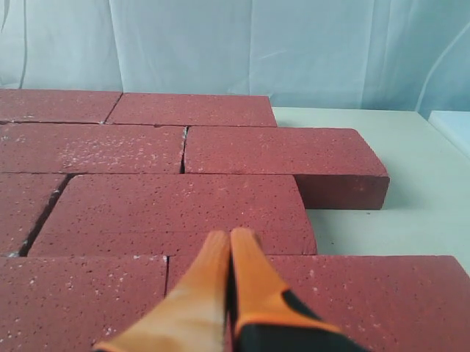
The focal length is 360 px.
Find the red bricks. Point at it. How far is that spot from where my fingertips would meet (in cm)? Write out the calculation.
Where the fingertips would meet: at (232, 256), depth ~ 12.0 cm
Red bricks: at (177, 206), depth ~ 35.0 cm
Ahead = object depth - fingertip depth = 35.0 - 12.0 = 23.0 cm
Right of the fingertips ~ -5.5 cm
Down from the fingertips ~ 1.3 cm
Distance = sqrt(ahead**2 + right**2 + down**2) = sqrt(23.0**2 + (-5.5)**2 + 1.3**2) = 23.7 cm
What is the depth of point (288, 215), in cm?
34.6
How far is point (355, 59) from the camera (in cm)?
67.1
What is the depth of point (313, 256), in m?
0.303
